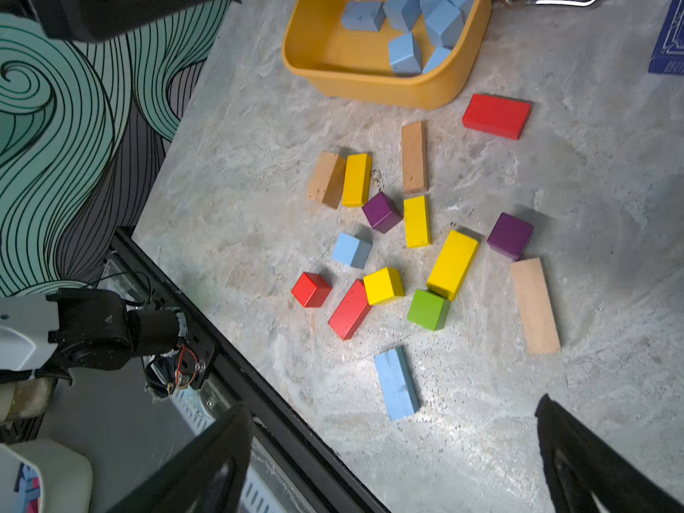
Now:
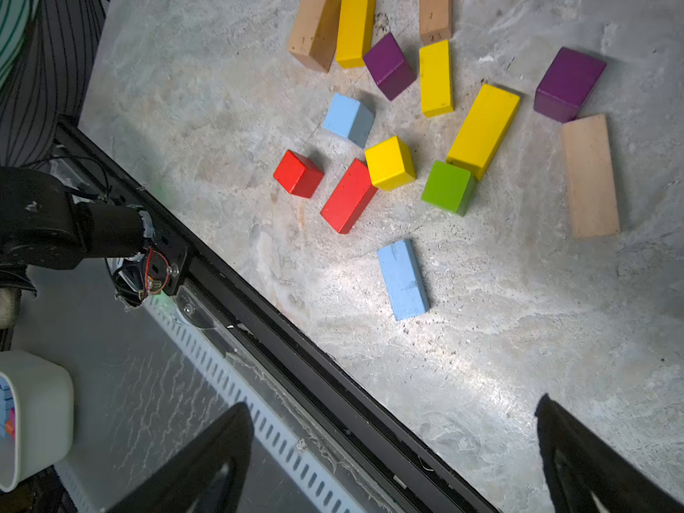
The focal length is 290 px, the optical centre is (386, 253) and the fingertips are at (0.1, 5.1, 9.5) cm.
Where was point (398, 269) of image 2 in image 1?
[391, 374]
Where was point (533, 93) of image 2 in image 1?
[487, 237]
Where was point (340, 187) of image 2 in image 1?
[344, 301]
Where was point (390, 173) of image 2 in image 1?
[382, 296]
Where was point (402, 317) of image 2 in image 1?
[396, 417]
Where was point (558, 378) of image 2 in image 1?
[529, 476]
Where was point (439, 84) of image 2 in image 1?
[418, 226]
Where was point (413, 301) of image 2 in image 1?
[404, 403]
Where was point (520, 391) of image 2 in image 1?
[498, 489]
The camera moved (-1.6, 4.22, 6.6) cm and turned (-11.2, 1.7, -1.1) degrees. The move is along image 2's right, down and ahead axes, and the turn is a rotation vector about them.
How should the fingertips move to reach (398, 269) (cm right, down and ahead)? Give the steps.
Same point in image 1: (391, 374)
Lens distortion: small, but non-square pixels can throw off triangulation
Depth ≈ 24.6 cm
Right of the camera = (x − centre x) × depth ÷ focal length = (398 − 386) × 24.6 ÷ 290 = 1.0 cm
Down from the camera = (y − centre y) × depth ÷ focal length = (269 − 253) × 24.6 ÷ 290 = 1.4 cm
From the fingertips = (right, down, depth) − fingertips = (1.0, 1.4, 24.6) − (0.1, 5.1, 9.5) = (0.9, -3.7, 15.1) cm
Between the fingers? no
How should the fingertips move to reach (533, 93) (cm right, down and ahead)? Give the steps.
Same point in image 1: (487, 237)
Lens distortion: small, but non-square pixels can throw off triangulation
Depth ≈ 22.0 cm
Right of the camera ≈ 11.1 cm
Down from the camera ≈ -11.3 cm
From the fingertips = (right, down, depth) − fingertips = (11.1, -11.3, 22.0) − (0.1, 5.1, 9.5) = (11.0, -16.4, 12.5) cm
Between the fingers? no
